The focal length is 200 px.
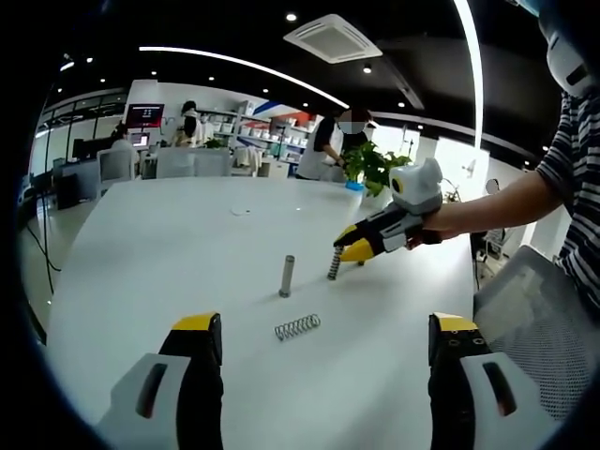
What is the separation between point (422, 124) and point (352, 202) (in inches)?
179.57

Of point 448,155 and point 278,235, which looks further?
point 448,155

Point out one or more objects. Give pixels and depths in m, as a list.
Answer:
- potted plant [370,167]: 0.858 m

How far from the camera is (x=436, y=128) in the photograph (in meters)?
3.69

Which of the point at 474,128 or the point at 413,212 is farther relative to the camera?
the point at 474,128

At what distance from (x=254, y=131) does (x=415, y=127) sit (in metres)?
4.04

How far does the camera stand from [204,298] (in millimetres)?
205

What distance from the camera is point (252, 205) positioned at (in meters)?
0.60

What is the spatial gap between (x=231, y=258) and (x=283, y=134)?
4034 millimetres

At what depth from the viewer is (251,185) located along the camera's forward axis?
91.1cm

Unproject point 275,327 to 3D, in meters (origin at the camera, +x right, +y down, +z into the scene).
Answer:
(-0.048, 0.108, 0.198)

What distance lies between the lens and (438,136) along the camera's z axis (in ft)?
12.15

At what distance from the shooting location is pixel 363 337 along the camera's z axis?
210 millimetres

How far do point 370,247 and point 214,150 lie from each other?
1096 millimetres

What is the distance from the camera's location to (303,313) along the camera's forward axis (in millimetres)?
230

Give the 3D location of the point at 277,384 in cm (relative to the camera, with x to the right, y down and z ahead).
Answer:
(-3.6, 13.6, 13.3)

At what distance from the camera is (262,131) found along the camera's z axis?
4386mm

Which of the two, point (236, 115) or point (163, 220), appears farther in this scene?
point (236, 115)
